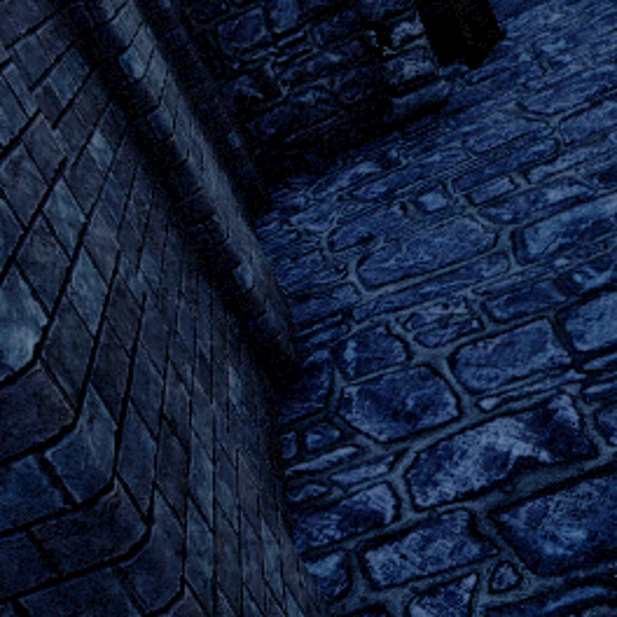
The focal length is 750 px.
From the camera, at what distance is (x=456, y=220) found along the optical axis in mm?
5998

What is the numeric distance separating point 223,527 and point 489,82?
6.50 metres

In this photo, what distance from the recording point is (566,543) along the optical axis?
11.9 feet

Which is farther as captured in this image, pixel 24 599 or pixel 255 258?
pixel 255 258

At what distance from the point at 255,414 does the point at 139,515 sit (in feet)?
8.05

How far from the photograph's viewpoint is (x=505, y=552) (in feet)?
12.1

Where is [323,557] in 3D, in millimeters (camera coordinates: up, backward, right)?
(-1149, -4019, 23)

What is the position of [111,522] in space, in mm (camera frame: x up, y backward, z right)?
(-500, -1890, -491)

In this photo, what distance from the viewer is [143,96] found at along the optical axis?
404 cm

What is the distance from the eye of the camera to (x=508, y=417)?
4.29 metres

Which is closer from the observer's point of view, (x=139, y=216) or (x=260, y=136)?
(x=139, y=216)

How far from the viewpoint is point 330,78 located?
7513 mm

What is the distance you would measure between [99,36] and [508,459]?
3.01 m

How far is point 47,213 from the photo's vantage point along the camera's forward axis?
204 cm

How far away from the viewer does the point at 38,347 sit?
1726mm

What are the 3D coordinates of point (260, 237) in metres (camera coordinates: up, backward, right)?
(0.71, -7.13, -0.48)

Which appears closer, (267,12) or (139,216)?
(139,216)

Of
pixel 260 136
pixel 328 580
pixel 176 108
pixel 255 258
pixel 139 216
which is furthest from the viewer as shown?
pixel 260 136

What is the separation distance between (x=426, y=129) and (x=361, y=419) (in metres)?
3.88

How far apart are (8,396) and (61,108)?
1.82m

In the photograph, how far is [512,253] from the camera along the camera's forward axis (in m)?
5.39

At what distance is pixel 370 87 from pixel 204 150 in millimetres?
3154

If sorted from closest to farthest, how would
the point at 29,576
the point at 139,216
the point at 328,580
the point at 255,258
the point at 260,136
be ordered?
the point at 29,576 < the point at 139,216 < the point at 328,580 < the point at 255,258 < the point at 260,136
